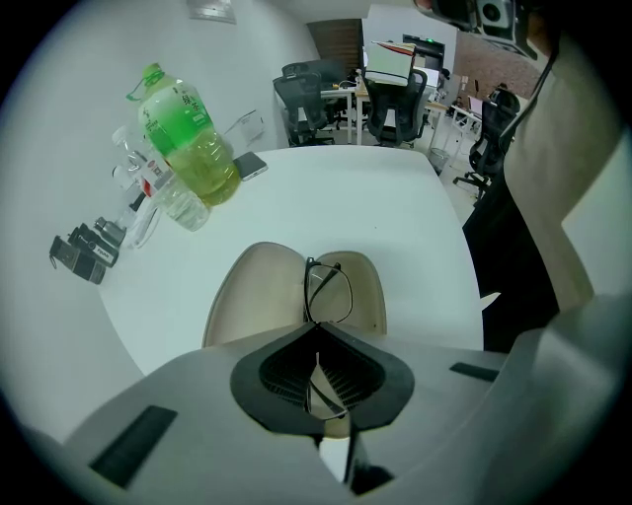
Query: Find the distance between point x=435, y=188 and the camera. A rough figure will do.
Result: 22 centimeters
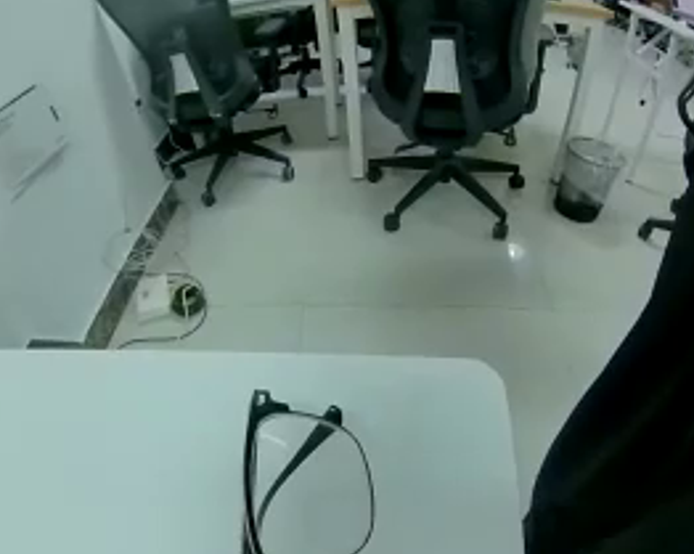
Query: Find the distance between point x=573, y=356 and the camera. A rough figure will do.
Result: 113 centimeters
